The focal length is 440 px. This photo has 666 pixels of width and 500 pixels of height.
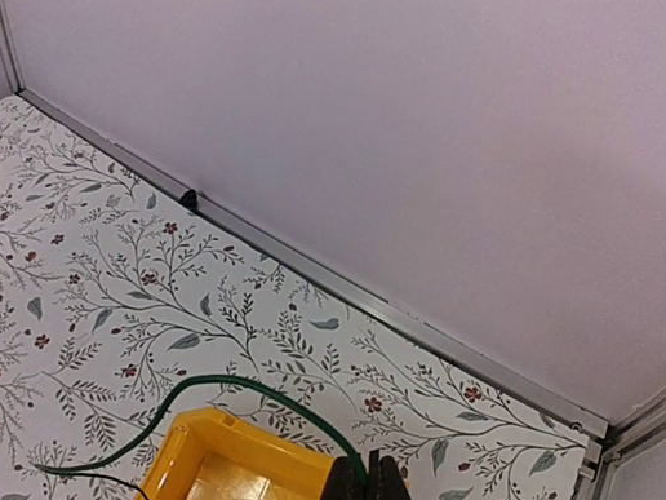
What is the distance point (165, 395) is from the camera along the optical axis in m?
0.350

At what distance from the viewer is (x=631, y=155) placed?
0.736ft

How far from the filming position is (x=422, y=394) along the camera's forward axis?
370 millimetres

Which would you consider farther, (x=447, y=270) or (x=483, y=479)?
(x=447, y=270)

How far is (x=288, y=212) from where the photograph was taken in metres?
0.461

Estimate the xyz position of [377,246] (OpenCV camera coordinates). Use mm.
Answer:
(42, -4, 412)

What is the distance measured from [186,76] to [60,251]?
0.246 m

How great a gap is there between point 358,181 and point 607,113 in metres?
0.213

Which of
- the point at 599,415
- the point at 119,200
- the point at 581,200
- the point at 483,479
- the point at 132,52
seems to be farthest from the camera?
the point at 119,200

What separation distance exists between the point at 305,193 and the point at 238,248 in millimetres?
104

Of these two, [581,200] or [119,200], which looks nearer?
[581,200]

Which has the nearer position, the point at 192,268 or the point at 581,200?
the point at 581,200

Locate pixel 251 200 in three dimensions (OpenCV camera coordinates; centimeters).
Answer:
(-9.2, -5.5, 48.8)

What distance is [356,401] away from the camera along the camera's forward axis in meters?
0.363

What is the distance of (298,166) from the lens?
16.03 inches

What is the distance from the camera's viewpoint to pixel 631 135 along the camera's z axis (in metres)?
0.218

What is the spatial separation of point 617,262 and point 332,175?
25.0 centimetres

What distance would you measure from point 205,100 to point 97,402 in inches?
12.30

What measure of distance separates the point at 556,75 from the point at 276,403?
0.324 metres

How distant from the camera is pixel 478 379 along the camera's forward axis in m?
0.382

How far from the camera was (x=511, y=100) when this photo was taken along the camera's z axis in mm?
254

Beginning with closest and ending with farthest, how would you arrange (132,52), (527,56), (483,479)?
(527,56), (483,479), (132,52)

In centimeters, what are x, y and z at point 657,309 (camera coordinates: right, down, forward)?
(24.6, 4.6, 26.9)
